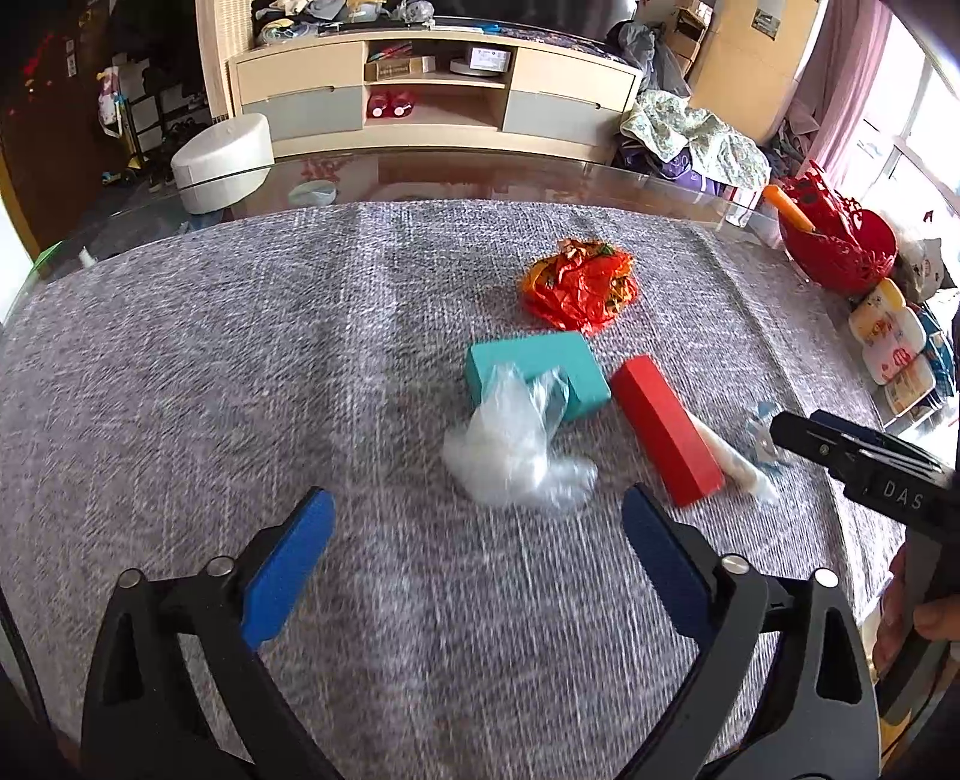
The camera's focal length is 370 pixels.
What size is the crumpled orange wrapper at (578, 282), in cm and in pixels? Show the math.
True size ~ 5.2 cm
Edge pixels: (552, 254), (615, 321)
Apparent size = sqrt((615 - 552)**2 + (321 - 254)**2) = 92 px
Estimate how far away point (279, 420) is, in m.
0.154
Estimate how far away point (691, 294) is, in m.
0.249
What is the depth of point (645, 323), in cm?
22.1
